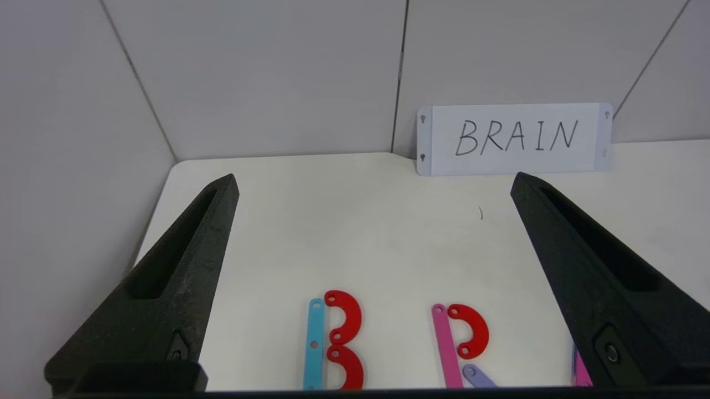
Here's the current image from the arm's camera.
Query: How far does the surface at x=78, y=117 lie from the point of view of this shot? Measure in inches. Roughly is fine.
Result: 17 in.
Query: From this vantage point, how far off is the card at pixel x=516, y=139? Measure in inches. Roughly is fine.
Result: 24 in.
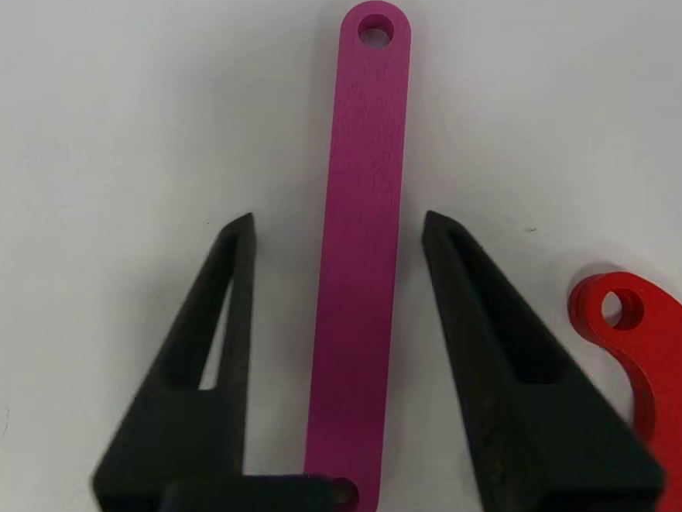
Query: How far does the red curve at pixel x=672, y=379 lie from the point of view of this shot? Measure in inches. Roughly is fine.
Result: 5 in.
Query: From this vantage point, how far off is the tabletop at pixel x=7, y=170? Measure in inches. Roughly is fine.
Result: 5 in.
